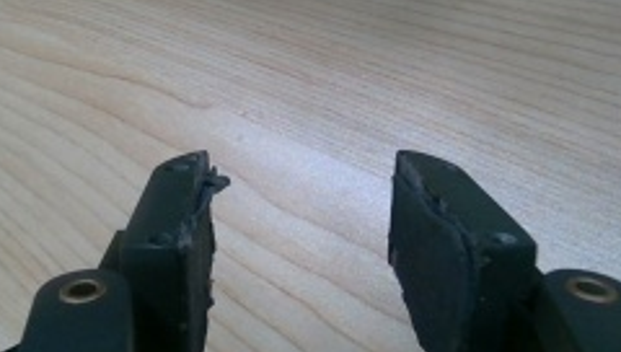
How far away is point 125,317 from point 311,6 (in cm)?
14.0

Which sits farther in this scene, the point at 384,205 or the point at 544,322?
the point at 384,205

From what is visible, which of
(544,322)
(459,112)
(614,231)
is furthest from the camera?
(459,112)

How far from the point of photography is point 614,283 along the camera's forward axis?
73 mm

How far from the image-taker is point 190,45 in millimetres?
194

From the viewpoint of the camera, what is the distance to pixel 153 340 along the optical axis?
0.250 ft

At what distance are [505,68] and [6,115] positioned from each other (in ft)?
0.593

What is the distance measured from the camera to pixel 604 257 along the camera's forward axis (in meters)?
0.130

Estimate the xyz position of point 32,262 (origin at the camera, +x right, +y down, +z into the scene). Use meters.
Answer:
(-0.093, 0.029, 0.180)

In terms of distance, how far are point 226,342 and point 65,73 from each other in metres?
0.126

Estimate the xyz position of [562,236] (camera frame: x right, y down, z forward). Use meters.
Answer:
(0.057, 0.014, 0.134)

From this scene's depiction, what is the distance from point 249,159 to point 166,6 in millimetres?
77

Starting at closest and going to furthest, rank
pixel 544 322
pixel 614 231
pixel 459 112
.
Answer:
pixel 544 322, pixel 614 231, pixel 459 112

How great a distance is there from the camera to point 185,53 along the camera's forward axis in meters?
0.193

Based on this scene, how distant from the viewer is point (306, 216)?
0.511ft

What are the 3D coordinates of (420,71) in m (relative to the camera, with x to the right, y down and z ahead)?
(0.031, -0.030, 0.162)

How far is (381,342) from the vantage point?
0.137m

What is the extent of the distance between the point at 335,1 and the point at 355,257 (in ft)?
0.275

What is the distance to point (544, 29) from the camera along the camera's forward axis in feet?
0.507

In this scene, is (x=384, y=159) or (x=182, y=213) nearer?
(x=182, y=213)

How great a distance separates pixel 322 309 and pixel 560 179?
0.214 ft

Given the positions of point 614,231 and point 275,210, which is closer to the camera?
point 614,231

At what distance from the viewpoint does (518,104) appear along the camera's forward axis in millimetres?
149
